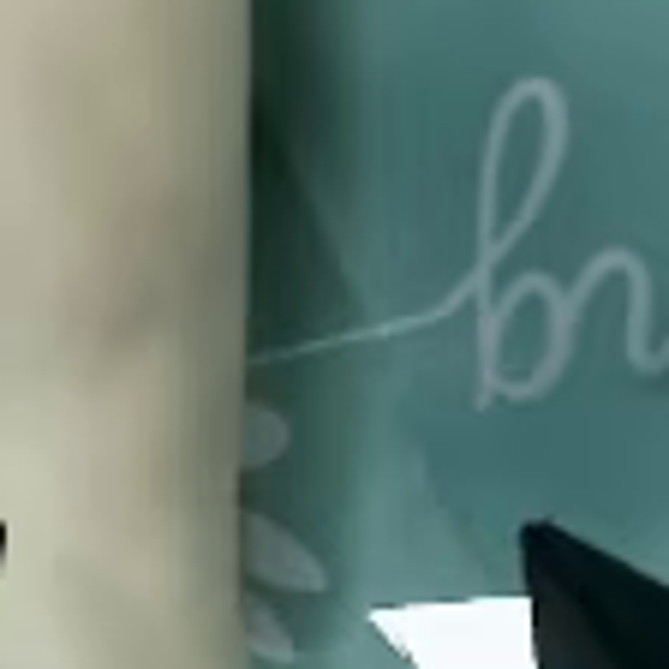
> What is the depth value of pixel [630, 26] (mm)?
Approximately 153 mm.
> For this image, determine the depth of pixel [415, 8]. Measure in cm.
Its depth is about 16.7 cm.
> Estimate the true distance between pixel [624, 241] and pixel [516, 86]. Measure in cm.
I get 2.3 cm.
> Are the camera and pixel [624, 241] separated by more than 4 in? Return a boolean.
true
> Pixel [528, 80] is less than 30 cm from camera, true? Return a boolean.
true
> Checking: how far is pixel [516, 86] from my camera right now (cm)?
Around 16.5 cm.
